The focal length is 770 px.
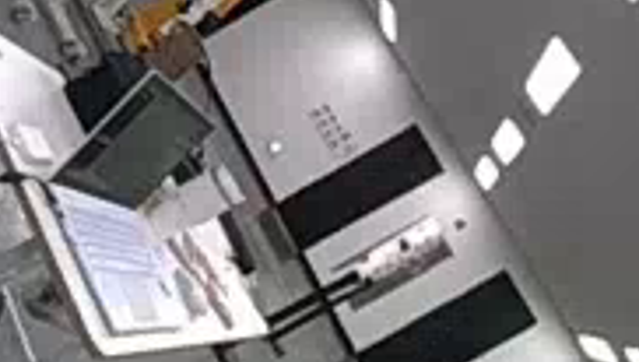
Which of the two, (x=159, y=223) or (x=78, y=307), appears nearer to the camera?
(x=78, y=307)

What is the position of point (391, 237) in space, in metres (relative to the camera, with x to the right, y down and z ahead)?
(0.760, 0.588, 8.473)

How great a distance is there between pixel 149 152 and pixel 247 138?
682.9 cm

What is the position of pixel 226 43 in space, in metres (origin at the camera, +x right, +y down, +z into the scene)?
(-0.999, -1.463, 7.973)

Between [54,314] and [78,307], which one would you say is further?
[54,314]

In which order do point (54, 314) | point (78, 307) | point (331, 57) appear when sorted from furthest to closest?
point (331, 57) → point (54, 314) → point (78, 307)

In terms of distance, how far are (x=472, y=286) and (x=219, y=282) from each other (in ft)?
23.490

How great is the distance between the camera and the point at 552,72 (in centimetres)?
513.1

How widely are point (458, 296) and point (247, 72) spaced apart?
337.6cm

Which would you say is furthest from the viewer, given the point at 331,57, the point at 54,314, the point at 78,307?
the point at 331,57

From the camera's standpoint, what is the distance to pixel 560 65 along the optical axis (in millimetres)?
4961

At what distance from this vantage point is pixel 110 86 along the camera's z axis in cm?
145.3

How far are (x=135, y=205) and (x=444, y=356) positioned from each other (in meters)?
7.705

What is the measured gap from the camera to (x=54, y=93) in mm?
1416

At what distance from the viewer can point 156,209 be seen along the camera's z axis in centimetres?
157.2

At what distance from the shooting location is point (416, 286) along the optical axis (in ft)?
28.210

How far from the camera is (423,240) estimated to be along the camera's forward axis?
27.976 feet

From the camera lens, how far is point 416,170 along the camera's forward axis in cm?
842.2

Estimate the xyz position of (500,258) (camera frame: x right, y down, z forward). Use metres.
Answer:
(1.966, 0.825, 8.680)

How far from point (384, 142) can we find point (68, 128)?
7.052 metres

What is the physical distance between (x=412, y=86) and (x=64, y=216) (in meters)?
7.436

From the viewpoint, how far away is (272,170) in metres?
8.198

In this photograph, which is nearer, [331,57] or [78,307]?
[78,307]
